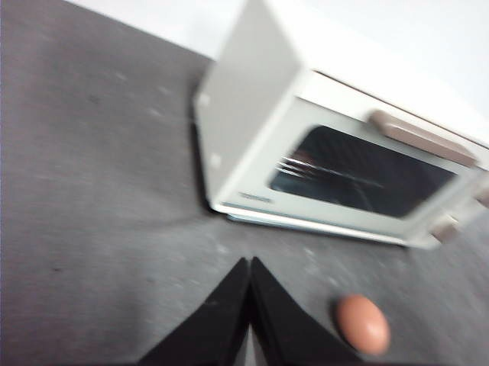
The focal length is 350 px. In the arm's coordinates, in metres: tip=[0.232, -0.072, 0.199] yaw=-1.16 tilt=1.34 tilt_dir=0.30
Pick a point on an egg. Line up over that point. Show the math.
Egg: at (363, 324)
Where the gripper would land: below the picture
Offset right in the picture ≈ 0.195 m
Offset up in the picture ≈ 0.118 m
Picture right, in the arm's axes = (cos(yaw), sin(yaw)) = (cos(-1.16), sin(-1.16)) = (0.399, -0.917)
Picture up, in the arm's axes = (-sin(yaw), cos(yaw)) = (0.917, 0.399)
Move = offset right × picture right + offset up × picture up = 0.195 × (0.399, -0.917) + 0.118 × (0.917, 0.399) = (0.186, -0.132) m
Goal = tip + move = (0.232, -0.072) + (0.186, -0.132) = (0.418, -0.204) m
Distance to move = √(0.186² + (-0.132)²) = 0.228 m
Lined up before moving (within 0.02 m)? 0.228 ≥ 0.02, so no
